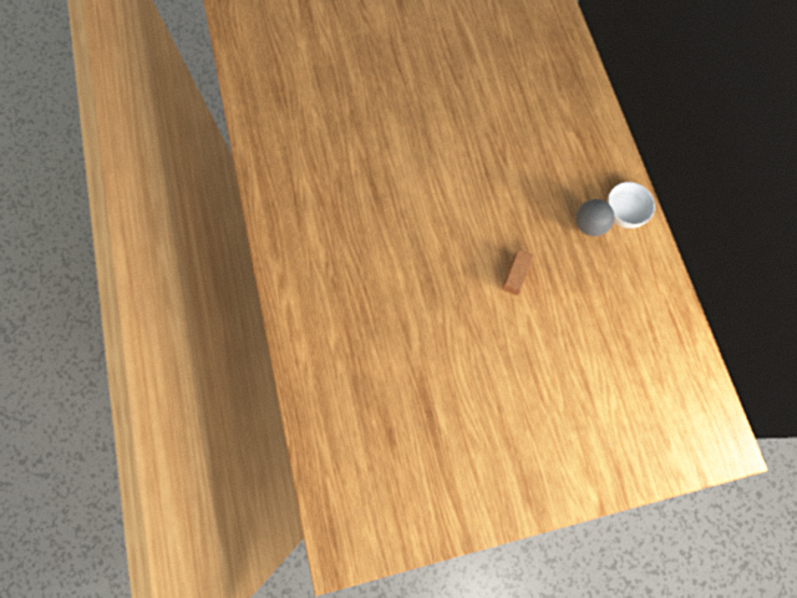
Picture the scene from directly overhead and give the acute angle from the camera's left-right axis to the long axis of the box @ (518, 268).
68°
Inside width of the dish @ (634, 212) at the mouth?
3 inches
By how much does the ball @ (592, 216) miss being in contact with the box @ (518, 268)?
3 inches
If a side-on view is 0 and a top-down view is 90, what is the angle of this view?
74°
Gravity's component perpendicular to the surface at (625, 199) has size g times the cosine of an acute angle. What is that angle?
0°
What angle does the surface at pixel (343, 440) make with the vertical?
90°
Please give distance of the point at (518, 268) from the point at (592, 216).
5 inches
